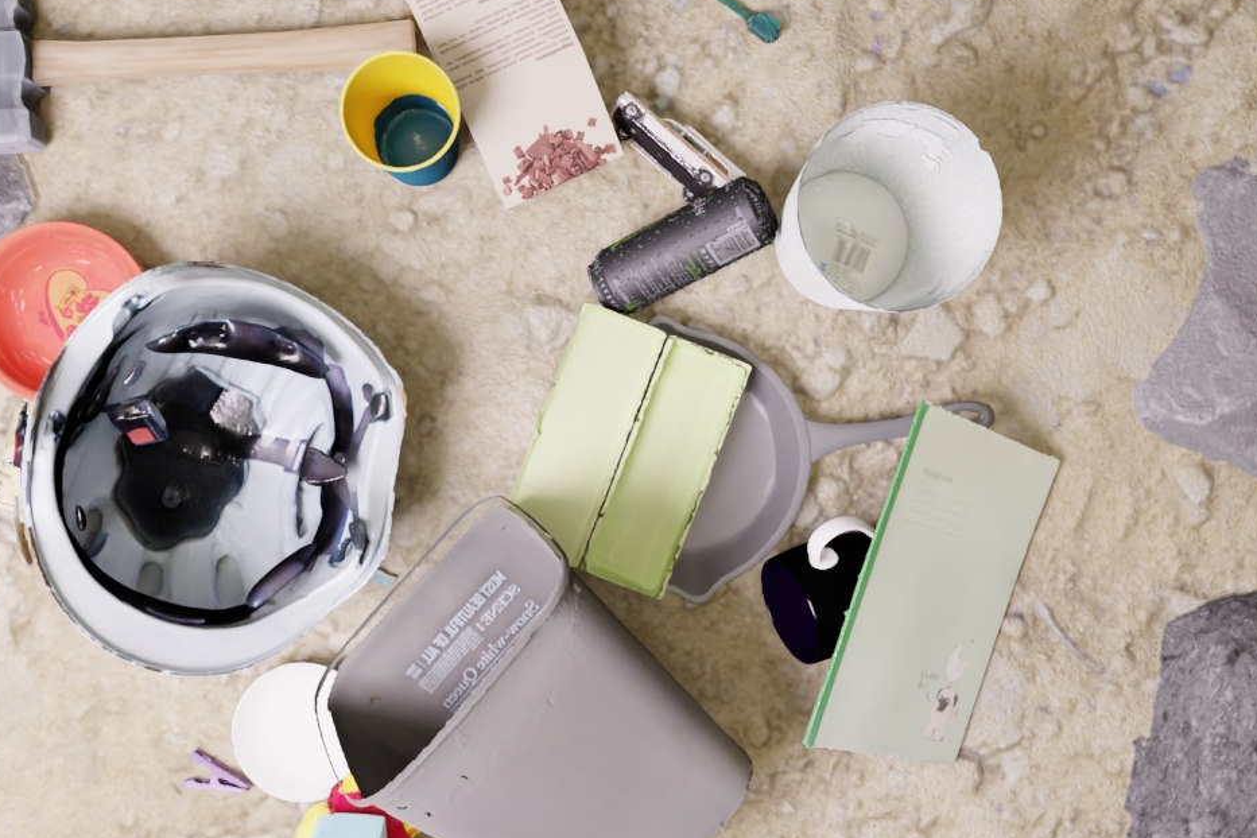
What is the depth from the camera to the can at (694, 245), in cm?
89.2
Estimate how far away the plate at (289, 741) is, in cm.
92.3
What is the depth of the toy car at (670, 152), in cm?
91.6
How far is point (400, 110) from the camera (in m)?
0.822
